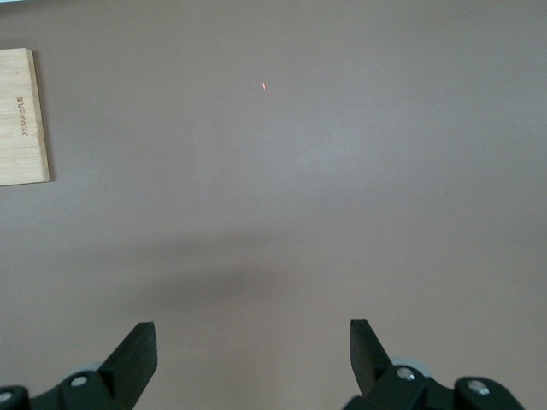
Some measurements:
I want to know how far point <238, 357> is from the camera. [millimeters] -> 627 mm
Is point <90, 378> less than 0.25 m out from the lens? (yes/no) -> Yes
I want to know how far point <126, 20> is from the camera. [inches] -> 23.6 in
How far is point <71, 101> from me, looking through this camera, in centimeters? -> 60.6 cm
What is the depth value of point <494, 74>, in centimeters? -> 59.7 cm
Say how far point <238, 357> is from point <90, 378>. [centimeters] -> 56.9 cm
